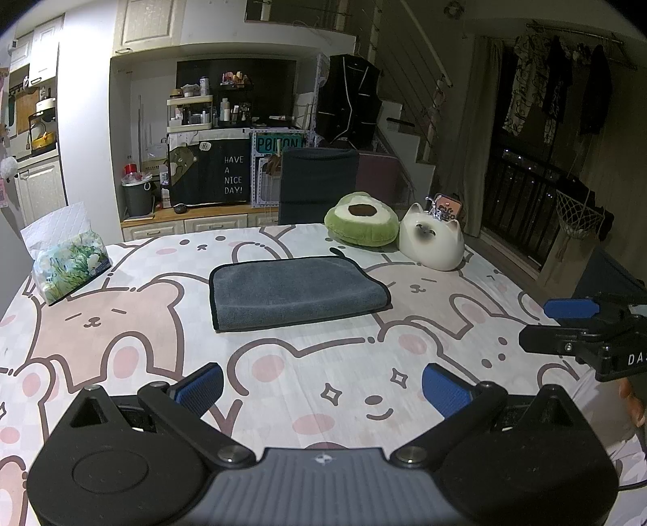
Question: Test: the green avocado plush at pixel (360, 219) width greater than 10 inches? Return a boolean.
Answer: False

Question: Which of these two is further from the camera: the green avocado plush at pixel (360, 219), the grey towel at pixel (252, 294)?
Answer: green avocado plush

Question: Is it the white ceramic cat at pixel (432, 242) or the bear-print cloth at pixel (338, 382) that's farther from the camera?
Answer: white ceramic cat

